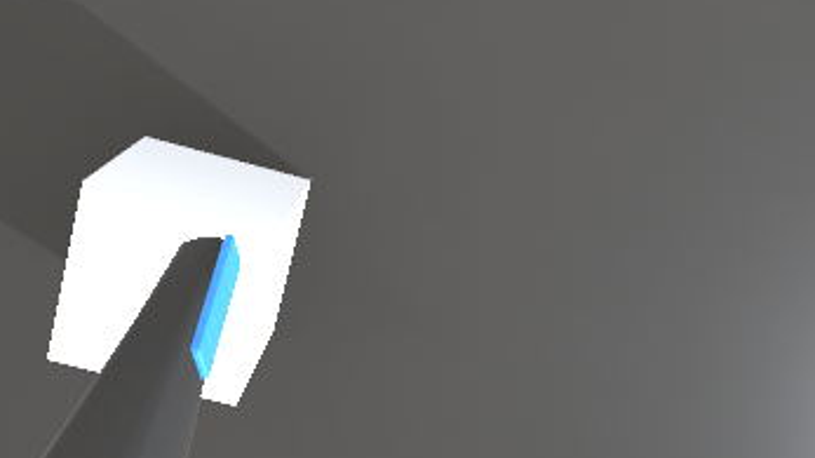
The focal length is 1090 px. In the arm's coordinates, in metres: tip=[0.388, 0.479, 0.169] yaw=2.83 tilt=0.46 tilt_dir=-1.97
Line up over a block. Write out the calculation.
Block: at (146, 233)
Spot straight below the gripper: (525, 67)
Gap right in the picture ≈ -0.077 m
Gap up in the picture ≈ -0.025 m
Picture right, in the arm's axes = (cos(yaw), sin(yaw)) = (cos(2.83), sin(2.83)) = (-0.952, 0.307)
Picture up, in the arm's axes = (-sin(yaw), cos(yaw)) = (-0.307, -0.952)
Move = gap right × picture right + gap up × picture up = -0.077 × (-0.952, 0.307) + (-0.025) × (-0.307, -0.952) = (0.081, 0.000) m
New position = tip + move = (0.388, 0.479) + (0.081, 0.000) = (0.469, 0.479) m
Length of the move = √(0.081² + 0.000²) = 0.081 m
Already lined up (within 0.02 m)? 0.081 ≥ 0.02, so no
